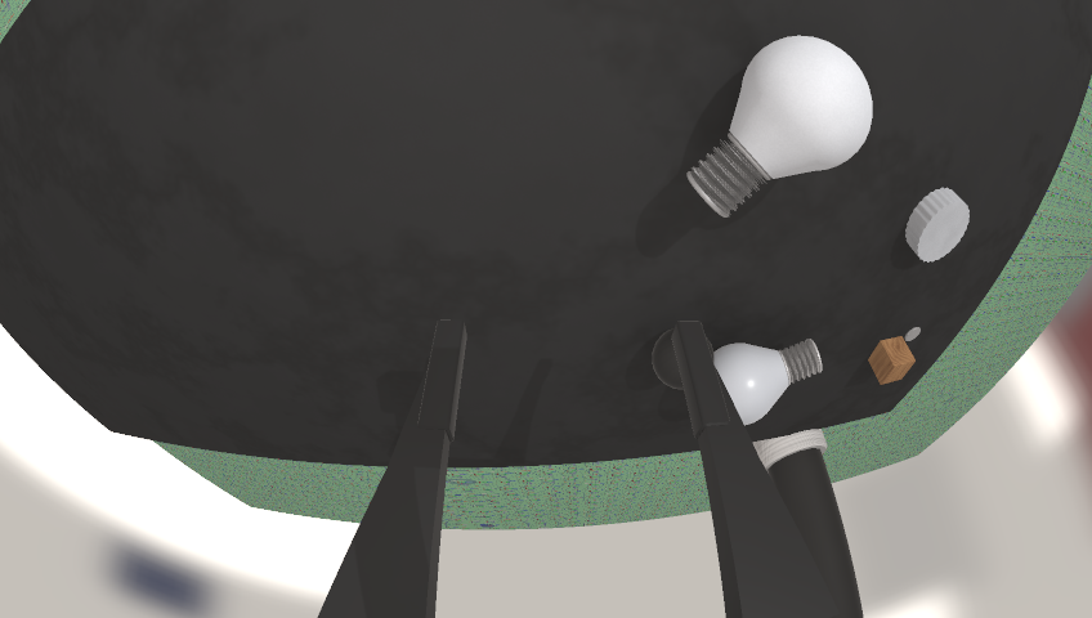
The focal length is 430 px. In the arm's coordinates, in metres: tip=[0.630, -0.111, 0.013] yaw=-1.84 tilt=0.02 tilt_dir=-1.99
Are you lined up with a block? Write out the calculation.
Block: pixel (891, 359)
Spot straight below the gripper: (556, 171)
Gap right in the image: about 0.291 m
Gap up in the image: about -0.135 m
Image right, in the arm's axes = (cos(yaw), sin(yaw)) = (cos(-1.84), sin(-1.84)) = (-0.266, -0.964)
Image up, in the arm's axes = (-sin(yaw), cos(yaw)) = (0.964, -0.266)
Move = gap right * image right + gap up * image up = 0.291 * (-0.266, -0.964) + (-0.135) * (0.964, -0.266) = (-0.208, -0.245) m
Goal = tip + move = (0.630, -0.111) + (-0.208, -0.245) = (0.422, -0.356) m
Length of the move = sqrt((-0.208)^2 + (-0.245)^2) = 0.321 m
Lined up (within 0.02 m)? 0.321 >= 0.02, so no
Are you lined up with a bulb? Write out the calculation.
Bulb: pixel (788, 120)
Spot straight below the gripper: (556, 171)
Gap right in the image: about 0.075 m
Gap up in the image: about 0.051 m
Image right, in the arm's axes = (cos(yaw), sin(yaw)) = (cos(-1.84), sin(-1.84)) = (-0.266, -0.964)
Image up, in the arm's axes = (-sin(yaw), cos(yaw)) = (0.964, -0.266)
Move = gap right * image right + gap up * image up = 0.075 * (-0.266, -0.964) + 0.051 * (0.964, -0.266) = (0.029, -0.086) m
Goal = tip + move = (0.630, -0.111) + (0.029, -0.086) = (0.659, -0.197) m
Length of the move = sqrt(0.029^2 + (-0.086)^2) = 0.091 m
Lined up (within 0.02 m)? 0.091 >= 0.02, so no
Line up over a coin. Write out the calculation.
Coin: pixel (912, 334)
Spot straight below the gripper: (556, 171)
Gap right in the image: about 0.331 m
Gap up in the image: about -0.127 m
Image right, in the arm's axes = (cos(yaw), sin(yaw)) = (cos(-1.84), sin(-1.84)) = (-0.266, -0.964)
Image up, in the arm's axes = (-sin(yaw), cos(yaw)) = (0.964, -0.266)
Move = gap right * image right + gap up * image up = 0.331 * (-0.266, -0.964) + (-0.127) * (0.964, -0.266) = (-0.210, -0.285) m
Goal = tip + move = (0.630, -0.111) + (-0.210, -0.285) = (0.420, -0.396) m
Length of the move = sqrt((-0.210)^2 + (-0.285)^2) = 0.354 m
Lined up before moving (within 0.02 m)? 0.354 >= 0.02, so no
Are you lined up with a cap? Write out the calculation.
Cap: pixel (936, 224)
Spot straight below the gripper: (556, 171)
Gap right in the image: about 0.238 m
Gap up in the image: about -0.001 m
Image right, in the arm's axes = (cos(yaw), sin(yaw)) = (cos(-1.84), sin(-1.84)) = (-0.266, -0.964)
Image up, in the arm's axes = (-sin(yaw), cos(yaw)) = (0.964, -0.266)
Move = gap right * image right + gap up * image up = 0.238 * (-0.266, -0.964) + (-0.001) * (0.964, -0.266) = (-0.064, -0.229) m
Goal = tip + move = (0.630, -0.111) + (-0.064, -0.229) = (0.566, -0.340) m
Length of the move = sqrt((-0.064)^2 + (-0.229)^2) = 0.238 m
Lined up (within 0.02 m)? 0.238 >= 0.02, so no
